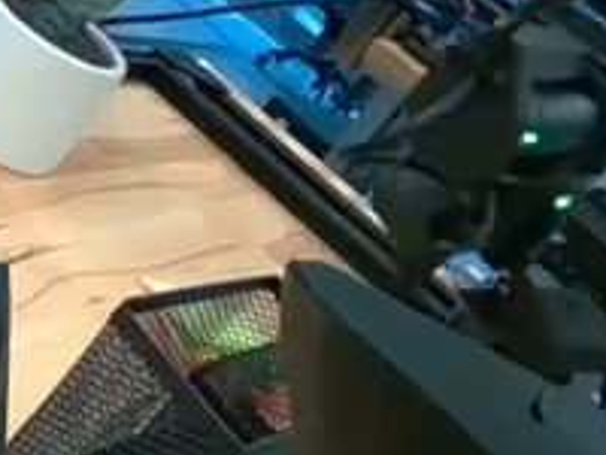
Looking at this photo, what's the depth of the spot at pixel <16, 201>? 509 millimeters from the camera.
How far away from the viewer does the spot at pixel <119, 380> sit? Maybe 275 millimeters.
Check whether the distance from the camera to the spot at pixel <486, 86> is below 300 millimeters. nope
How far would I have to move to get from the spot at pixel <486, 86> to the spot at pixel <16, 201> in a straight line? About 243 millimeters apart.
